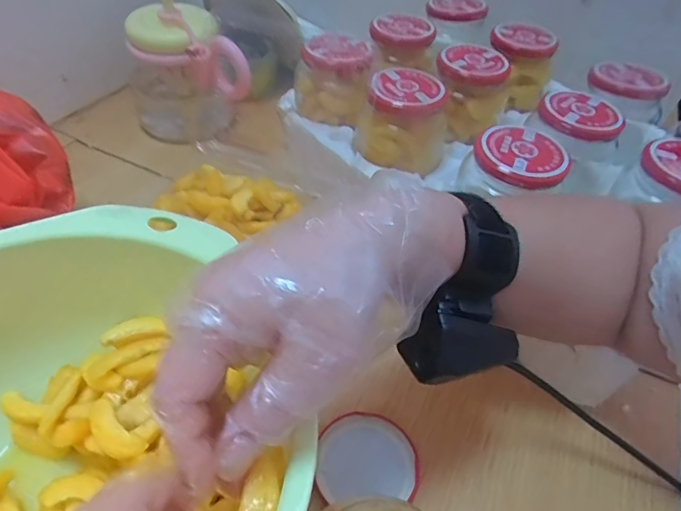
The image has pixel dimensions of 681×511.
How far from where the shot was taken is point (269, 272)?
18.2 cm

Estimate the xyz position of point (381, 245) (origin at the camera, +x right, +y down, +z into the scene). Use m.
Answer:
(0.017, -0.004, 0.203)

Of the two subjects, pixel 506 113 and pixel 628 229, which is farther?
pixel 506 113

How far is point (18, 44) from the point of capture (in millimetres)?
549

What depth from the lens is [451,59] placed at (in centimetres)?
46.1

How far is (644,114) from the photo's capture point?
0.47 metres

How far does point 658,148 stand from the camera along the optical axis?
370 millimetres

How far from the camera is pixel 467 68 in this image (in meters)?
0.45

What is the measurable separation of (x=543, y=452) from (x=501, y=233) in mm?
188

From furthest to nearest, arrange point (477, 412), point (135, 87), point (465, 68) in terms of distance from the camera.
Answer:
point (135, 87) → point (465, 68) → point (477, 412)

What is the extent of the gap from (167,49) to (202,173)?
152mm

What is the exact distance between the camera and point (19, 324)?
1.081 feet

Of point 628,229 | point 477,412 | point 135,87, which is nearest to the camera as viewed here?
point 628,229

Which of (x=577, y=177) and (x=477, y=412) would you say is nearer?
(x=477, y=412)

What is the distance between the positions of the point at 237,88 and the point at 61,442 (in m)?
0.37

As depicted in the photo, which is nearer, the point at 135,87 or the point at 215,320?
the point at 215,320

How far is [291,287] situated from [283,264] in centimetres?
1.2

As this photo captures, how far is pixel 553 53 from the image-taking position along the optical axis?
1.657ft

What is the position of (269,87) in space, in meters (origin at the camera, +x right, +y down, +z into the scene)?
(-0.102, -0.242, 0.685)

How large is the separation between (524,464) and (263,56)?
1.907 ft

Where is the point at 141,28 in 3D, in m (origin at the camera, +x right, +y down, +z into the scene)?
(-0.208, -0.237, 0.496)

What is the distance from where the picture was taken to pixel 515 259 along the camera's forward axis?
0.25 meters

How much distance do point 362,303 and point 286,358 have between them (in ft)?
0.12
